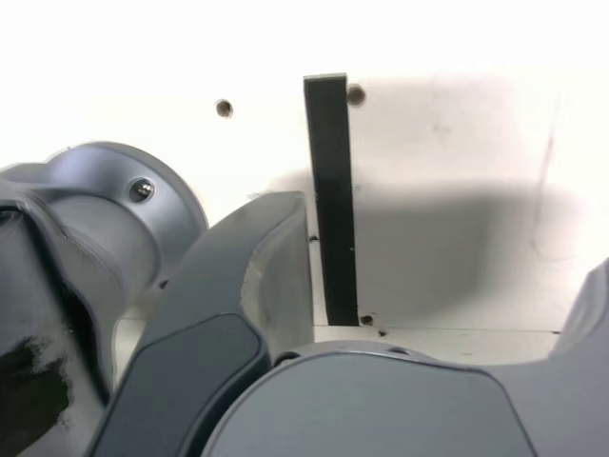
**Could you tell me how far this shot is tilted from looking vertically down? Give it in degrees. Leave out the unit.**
30

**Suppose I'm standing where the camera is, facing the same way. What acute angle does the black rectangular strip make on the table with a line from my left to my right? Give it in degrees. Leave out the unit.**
84

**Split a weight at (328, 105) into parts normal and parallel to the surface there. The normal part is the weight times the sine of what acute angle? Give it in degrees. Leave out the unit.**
90

